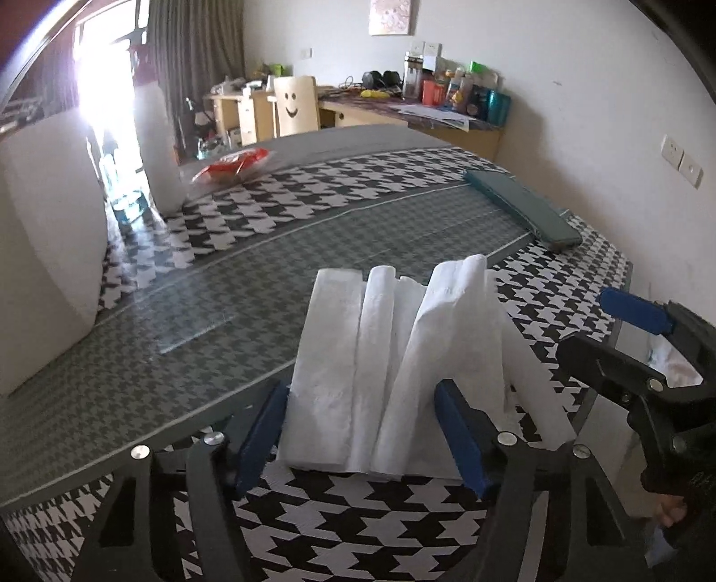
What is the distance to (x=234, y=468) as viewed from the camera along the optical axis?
0.062 metres

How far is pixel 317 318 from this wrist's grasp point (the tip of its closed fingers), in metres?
0.039

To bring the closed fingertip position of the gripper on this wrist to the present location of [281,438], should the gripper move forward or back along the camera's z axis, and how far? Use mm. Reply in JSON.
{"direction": "back", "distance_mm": 26}

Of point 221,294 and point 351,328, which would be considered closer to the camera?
point 351,328

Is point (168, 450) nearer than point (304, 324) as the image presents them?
Yes

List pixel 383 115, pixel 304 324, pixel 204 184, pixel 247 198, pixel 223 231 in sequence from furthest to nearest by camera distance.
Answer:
1. pixel 383 115
2. pixel 204 184
3. pixel 247 198
4. pixel 223 231
5. pixel 304 324

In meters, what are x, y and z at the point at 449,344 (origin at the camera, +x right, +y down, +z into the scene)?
(0.037, 0.013, 0.109)

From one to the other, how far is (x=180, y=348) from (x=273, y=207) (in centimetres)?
15.2

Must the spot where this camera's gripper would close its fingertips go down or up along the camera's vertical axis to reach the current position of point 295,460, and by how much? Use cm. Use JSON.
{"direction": "down", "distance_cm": 2.6}

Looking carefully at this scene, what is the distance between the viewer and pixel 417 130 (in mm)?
555

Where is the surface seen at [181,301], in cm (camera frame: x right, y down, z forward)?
(-11.7, -0.7, 15.3)

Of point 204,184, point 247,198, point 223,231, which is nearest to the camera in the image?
point 223,231

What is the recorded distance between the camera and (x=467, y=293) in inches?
4.52

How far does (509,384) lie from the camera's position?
0.129m

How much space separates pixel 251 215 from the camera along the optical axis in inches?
8.63

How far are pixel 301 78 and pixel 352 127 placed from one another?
1.891 ft

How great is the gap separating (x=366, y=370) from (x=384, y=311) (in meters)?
0.029

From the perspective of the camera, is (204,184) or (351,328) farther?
(204,184)

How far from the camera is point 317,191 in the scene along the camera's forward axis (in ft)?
0.819

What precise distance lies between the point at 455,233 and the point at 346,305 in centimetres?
13.5

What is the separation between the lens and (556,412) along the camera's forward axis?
11.2 cm

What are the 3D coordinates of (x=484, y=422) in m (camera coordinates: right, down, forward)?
(0.041, 0.036, 0.078)

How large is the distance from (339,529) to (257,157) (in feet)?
1.117

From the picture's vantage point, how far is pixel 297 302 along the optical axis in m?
0.159

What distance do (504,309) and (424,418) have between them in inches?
3.60

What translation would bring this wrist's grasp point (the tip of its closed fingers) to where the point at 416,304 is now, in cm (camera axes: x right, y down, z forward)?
(2.8, -3.9, 0.2)

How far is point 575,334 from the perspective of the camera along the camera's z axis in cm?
8.6
